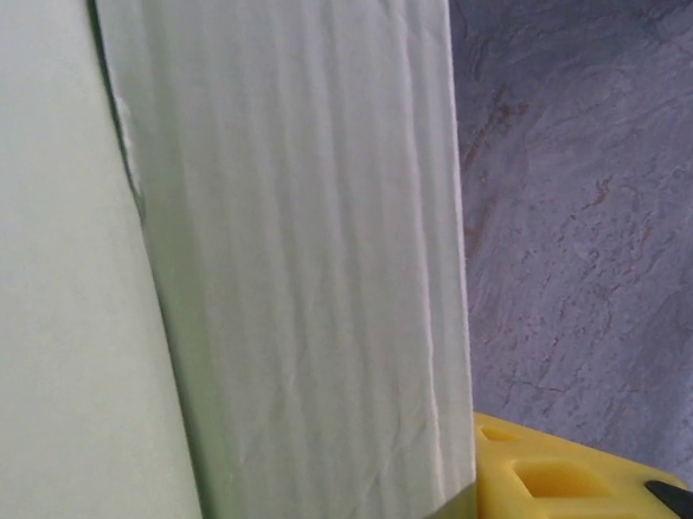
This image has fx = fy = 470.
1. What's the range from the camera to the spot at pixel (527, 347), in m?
I'd say 0.182 m.
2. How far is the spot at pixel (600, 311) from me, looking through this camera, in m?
Depth: 0.176 m.
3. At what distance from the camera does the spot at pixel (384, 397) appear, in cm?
Roughly 6.1 cm.
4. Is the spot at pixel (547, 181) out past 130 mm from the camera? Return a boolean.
true
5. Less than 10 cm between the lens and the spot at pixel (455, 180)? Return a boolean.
true
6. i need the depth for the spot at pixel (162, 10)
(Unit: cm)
5.1 cm.
